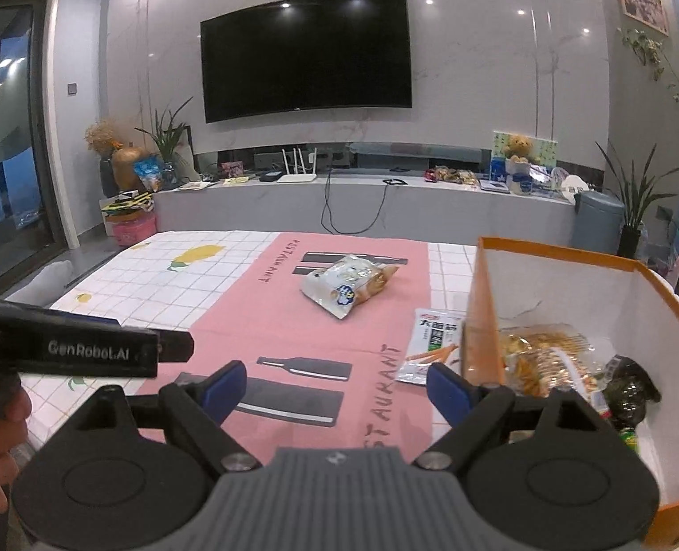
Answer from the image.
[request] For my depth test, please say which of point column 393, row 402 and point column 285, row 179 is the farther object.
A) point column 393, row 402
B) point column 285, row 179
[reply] B)
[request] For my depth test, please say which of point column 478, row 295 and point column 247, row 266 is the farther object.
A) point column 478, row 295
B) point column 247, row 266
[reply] B)
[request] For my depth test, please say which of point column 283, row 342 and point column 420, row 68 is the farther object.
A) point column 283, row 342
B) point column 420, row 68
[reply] B)
